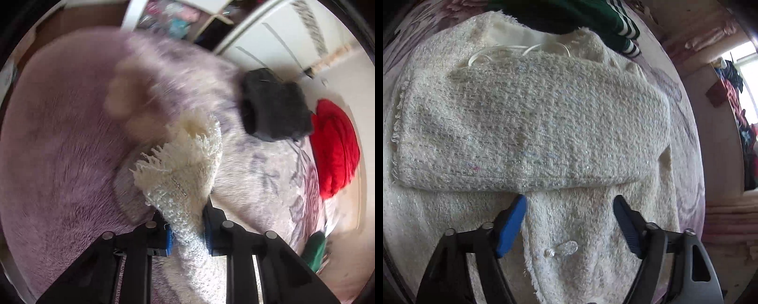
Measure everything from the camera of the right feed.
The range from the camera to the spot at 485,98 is 125 mm.
